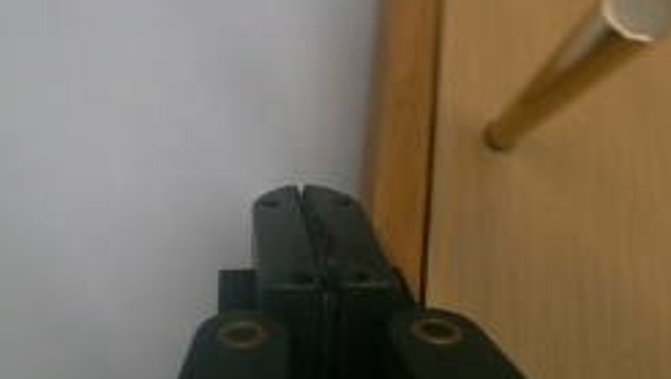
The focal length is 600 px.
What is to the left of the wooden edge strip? A plain pale grey surface is to the left of the wooden edge strip.
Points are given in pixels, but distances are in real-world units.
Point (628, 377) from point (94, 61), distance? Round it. 4 in
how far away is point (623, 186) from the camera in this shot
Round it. 4 in
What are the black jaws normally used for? Gripping and holding things
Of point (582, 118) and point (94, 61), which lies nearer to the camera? Point (582, 118)
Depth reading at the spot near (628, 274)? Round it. 4 in
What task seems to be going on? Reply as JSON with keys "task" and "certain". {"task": "moving closed jaws near a wood-look panel, perhaps to open it", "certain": false}
